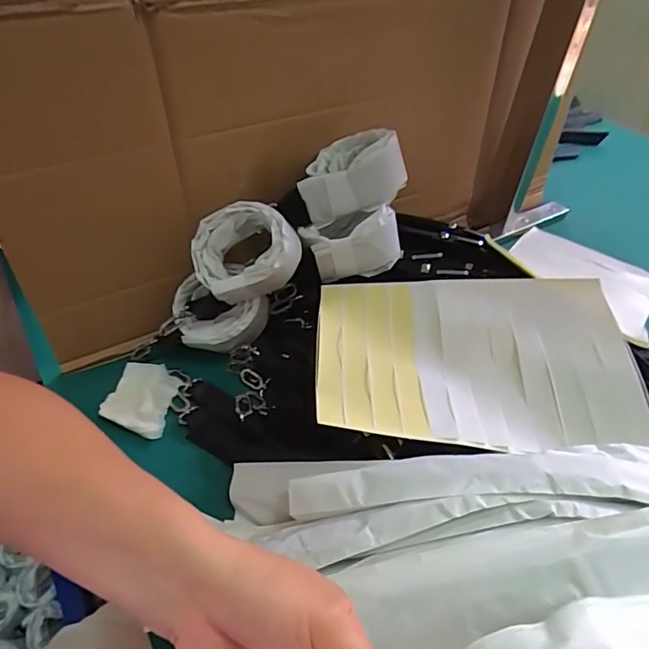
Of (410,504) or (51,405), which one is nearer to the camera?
(51,405)

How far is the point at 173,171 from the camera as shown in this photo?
1.547ft

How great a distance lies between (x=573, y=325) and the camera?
0.46 meters

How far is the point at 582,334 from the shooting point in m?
0.46

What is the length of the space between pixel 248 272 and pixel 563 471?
1.008 feet

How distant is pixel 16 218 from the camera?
0.43 metres

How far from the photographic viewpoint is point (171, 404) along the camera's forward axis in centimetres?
48.2

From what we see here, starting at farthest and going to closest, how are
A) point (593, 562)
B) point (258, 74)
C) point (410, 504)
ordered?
point (258, 74) > point (410, 504) > point (593, 562)

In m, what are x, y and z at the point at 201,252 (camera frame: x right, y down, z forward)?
(-0.118, -0.068, 0.482)

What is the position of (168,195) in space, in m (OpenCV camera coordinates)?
(-0.151, -0.123, 0.486)

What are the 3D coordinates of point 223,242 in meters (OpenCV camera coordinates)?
(-0.097, -0.078, 0.483)

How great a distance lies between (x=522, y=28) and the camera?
2.026 ft

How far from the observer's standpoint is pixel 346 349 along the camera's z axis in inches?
18.54

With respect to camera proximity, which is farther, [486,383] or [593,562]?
[486,383]

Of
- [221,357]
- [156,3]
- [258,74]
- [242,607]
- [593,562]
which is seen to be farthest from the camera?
[258,74]

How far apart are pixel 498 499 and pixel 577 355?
0.623 ft

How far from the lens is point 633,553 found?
271mm

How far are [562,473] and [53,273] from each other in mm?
474

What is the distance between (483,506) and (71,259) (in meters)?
0.43

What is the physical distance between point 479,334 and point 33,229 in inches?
16.55

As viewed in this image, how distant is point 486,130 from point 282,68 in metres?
0.29

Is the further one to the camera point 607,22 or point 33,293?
point 607,22

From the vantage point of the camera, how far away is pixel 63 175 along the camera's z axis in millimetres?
428
